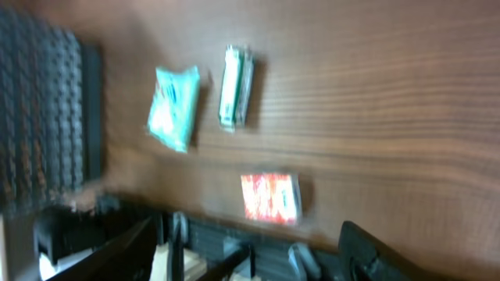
Q1. Sideways adjustment for the green packet seen at [173, 112] in cm?
A1. Left by 11.7 centimetres

Q2. By how much should the gripper move forward to bring its tips level with the green packet seen at [173, 112] in cm?
A2. Approximately 29.8 centimetres

